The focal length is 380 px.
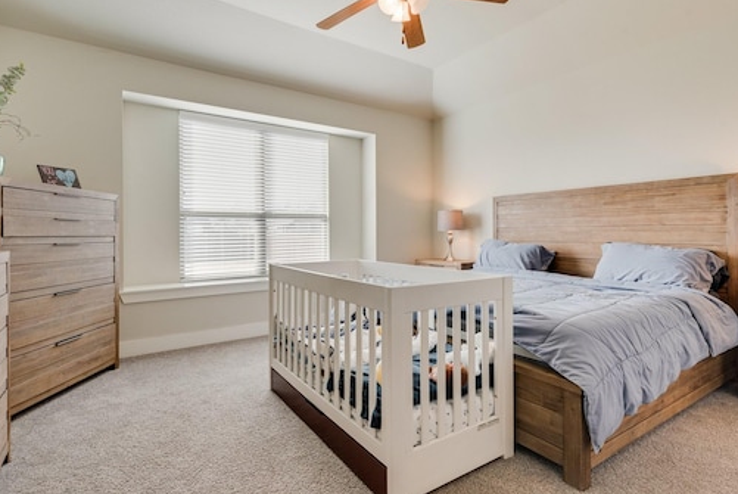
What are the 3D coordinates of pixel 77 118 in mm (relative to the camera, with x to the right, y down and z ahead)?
(-2203, -965, 2671)

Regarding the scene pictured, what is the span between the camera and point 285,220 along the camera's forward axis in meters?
4.12

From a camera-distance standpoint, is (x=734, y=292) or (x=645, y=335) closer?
(x=645, y=335)

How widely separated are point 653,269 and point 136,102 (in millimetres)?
4191

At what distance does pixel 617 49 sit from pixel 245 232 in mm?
3677

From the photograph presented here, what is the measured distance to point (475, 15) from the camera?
2.98 metres

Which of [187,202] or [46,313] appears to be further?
[187,202]

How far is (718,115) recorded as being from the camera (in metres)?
2.82

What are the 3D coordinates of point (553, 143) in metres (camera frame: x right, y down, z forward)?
(1.75, -1.00, 3.75)

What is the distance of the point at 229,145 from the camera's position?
12.0 feet

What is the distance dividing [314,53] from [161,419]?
3.03 meters

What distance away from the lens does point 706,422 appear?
220 centimetres

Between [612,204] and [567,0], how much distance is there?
1.62 metres

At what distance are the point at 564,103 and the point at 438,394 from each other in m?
3.25

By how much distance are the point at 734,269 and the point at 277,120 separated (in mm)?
3775

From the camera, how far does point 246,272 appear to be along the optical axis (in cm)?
389

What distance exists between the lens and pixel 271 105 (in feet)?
11.9

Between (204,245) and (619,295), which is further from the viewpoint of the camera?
(204,245)

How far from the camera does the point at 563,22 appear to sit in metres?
3.03

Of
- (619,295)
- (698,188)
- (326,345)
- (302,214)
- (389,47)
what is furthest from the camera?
(302,214)

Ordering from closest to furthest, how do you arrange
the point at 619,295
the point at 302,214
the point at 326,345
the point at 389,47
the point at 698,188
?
the point at 326,345 → the point at 619,295 → the point at 698,188 → the point at 389,47 → the point at 302,214

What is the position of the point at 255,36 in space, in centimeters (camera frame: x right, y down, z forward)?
(-93, -171, 295)

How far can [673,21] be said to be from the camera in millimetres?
2814
